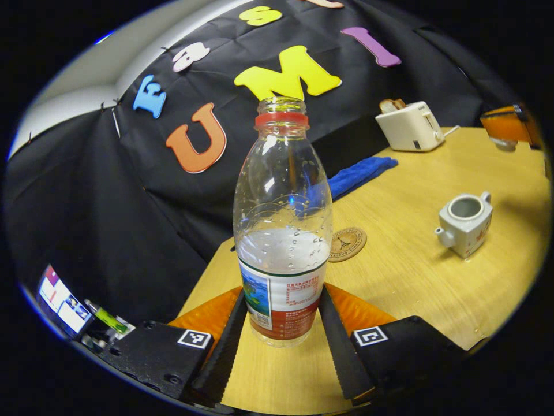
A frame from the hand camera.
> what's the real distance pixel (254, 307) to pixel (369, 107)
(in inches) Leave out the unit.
29.2
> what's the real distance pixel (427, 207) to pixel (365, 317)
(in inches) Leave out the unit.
10.7
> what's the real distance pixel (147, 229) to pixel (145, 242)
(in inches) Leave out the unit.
2.6
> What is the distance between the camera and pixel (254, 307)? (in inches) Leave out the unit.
4.4
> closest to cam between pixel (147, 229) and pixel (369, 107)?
pixel (369, 107)
